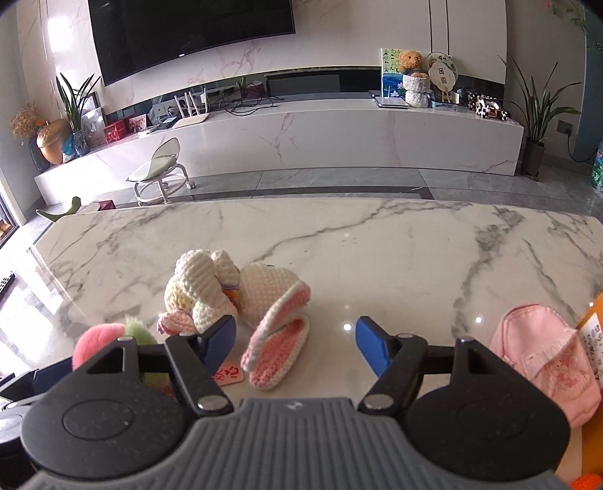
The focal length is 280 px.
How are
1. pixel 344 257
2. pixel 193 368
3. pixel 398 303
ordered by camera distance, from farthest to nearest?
1. pixel 344 257
2. pixel 398 303
3. pixel 193 368

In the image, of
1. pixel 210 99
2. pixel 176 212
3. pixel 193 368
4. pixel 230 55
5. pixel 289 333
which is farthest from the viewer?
pixel 210 99

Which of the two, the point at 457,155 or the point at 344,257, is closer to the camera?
the point at 344,257

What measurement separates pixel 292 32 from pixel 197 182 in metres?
0.952

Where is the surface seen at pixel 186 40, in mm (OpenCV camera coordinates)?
(-583, -1137, 1098)

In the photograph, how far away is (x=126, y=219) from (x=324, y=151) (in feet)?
3.640

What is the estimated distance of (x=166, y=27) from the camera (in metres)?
1.036

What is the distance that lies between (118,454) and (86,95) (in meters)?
2.265

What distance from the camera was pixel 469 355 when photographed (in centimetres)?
7.6

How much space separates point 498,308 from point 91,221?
66.4 centimetres

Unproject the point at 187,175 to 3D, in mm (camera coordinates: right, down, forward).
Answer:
(-576, -414, 1376)

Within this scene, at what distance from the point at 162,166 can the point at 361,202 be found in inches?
46.15

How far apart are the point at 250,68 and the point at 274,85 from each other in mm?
174

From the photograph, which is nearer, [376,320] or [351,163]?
[376,320]

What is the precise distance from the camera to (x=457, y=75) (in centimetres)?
110.6

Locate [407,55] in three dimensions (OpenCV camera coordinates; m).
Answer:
(0.558, -0.996, 1.081)

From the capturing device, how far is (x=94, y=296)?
0.972 feet

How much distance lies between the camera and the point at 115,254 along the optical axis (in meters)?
0.359

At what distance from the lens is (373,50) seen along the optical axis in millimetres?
1163

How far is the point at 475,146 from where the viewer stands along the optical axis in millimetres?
1181

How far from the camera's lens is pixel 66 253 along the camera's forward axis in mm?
385

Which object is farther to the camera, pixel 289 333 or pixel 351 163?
pixel 351 163

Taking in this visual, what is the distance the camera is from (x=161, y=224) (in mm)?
400
